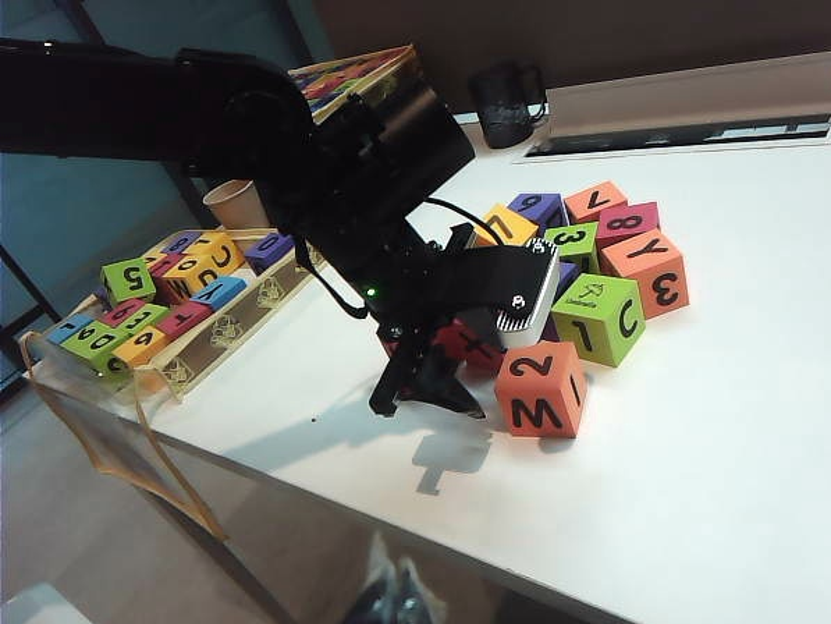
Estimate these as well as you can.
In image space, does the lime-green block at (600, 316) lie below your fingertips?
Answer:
Nope.
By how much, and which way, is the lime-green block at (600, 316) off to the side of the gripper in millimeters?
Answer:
Right by 113 mm.
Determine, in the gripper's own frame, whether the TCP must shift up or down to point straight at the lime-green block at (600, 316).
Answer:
Down.
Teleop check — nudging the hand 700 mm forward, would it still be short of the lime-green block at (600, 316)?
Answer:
Nope.
